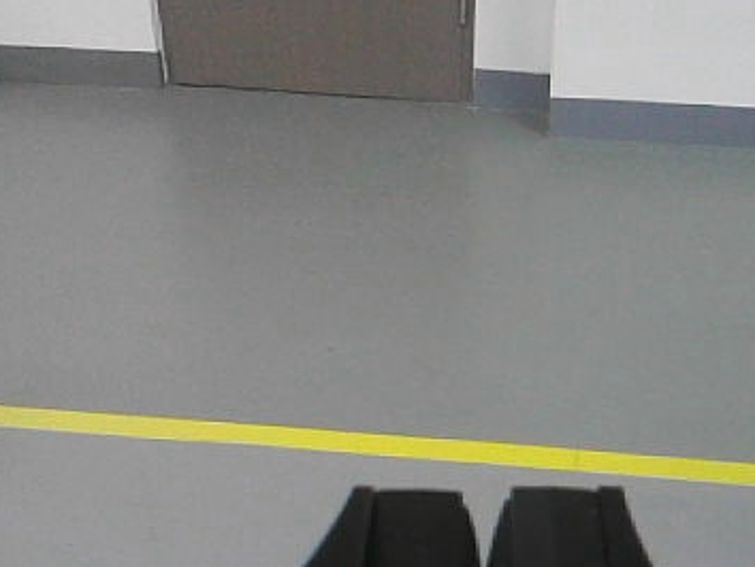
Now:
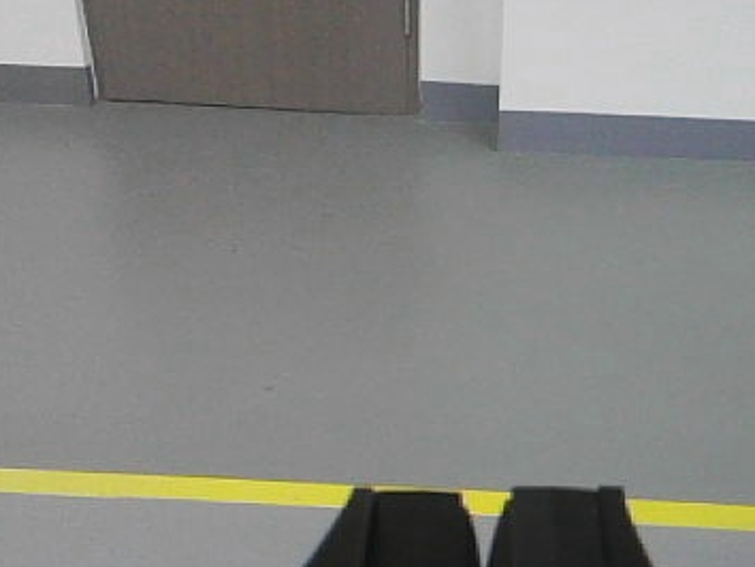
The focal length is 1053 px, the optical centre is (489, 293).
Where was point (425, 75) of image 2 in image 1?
[478, 63]
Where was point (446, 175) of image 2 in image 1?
[498, 159]
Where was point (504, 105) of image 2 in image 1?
[555, 93]
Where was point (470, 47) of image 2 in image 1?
[522, 38]
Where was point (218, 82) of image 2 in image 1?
[281, 68]
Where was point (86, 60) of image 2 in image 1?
[157, 46]
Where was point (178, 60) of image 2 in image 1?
[243, 47]
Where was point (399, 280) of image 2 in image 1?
[451, 254]
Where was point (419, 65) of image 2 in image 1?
[472, 53]
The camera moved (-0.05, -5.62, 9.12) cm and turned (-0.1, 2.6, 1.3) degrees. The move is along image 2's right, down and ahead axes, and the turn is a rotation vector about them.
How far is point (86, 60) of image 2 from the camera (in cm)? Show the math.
Match in image 1: (157, 46)
Lens distortion: small
Without the rotation = (157, 46) rotated by (0.1, -2.6, -1.3) degrees = (98, 48)
Disparity in x = 98 - 86 = 12 px
Pixels from centre = 98 - 489 = -391 px
Depth = (focal length * move right - pixels from centre * move ahead) / disparity = (1053 * (-0.05) - (-391) * 9.12) / 12 = (-52.65 - (-3565.92)) / 12 = 3513.27 / 12 = 292.8 cm
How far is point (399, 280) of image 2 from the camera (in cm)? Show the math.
Match in image 1: (451, 254)
Lens distortion: small
Without the rotation = (451, 254) rotated by (0.1, -2.6, -1.3) degrees = (402, 253)
Disparity in y = 253 - 280 = -27 px
Pixels from centre = 253 - 293 = -40 px
Depth = (focal length * move down - pixels from centre * move ahead) / disparity = (1053 * (-5.62) - (-40) * 9.12) / (-27) = (-5917.86 - (-364.8)) / (-27) = -5553.06 / (-27) = 205.7 cm
